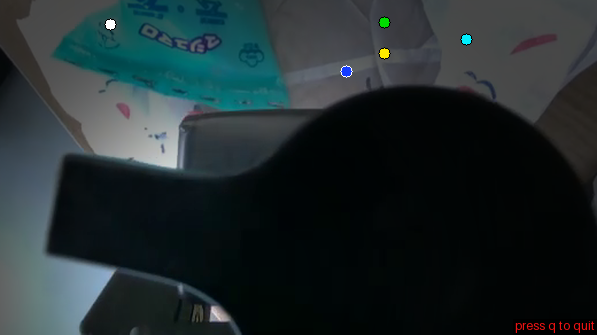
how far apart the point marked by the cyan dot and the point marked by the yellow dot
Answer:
3.0 inches
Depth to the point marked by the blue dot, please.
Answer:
9.4 inches
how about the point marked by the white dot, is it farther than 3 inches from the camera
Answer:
yes
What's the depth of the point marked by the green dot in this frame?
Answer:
9.2 inches
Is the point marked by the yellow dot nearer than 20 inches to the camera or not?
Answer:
yes
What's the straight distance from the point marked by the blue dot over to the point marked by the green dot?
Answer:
1.5 inches
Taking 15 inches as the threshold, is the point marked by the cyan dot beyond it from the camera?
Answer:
no
